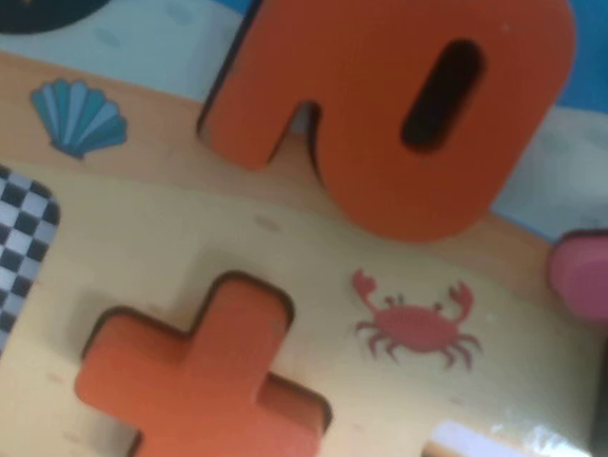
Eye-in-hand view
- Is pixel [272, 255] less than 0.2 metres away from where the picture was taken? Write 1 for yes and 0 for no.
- 1
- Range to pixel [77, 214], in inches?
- Around 4.9 inches.
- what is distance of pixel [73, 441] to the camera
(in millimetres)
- Looks like 135 millimetres.
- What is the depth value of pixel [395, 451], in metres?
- Estimated at 0.133 metres.
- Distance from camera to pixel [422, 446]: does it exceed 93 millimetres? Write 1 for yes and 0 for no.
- 1
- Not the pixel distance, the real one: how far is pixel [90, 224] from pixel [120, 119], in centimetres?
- I get 1.6 centimetres.
